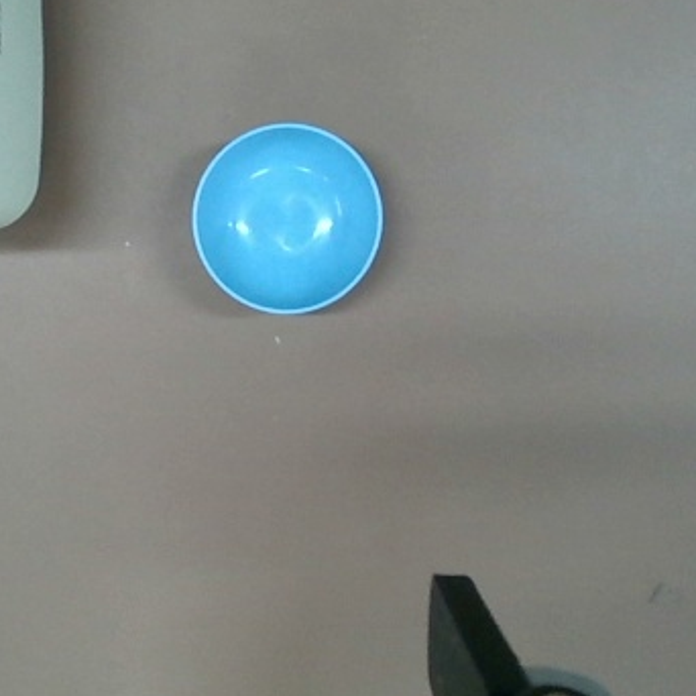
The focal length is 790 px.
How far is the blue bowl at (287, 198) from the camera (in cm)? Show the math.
Physical span ≈ 13.7 cm
Opposite edges: (287, 125), (287, 312)
Span in pixels = 312 - 125 = 187 px
Depth = focal length * physical span / span in pixels = 790 * 13.7 / 187 = 57.9 cm
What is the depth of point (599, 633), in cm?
64.2
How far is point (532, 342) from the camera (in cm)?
62.0
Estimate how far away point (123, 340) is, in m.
0.63
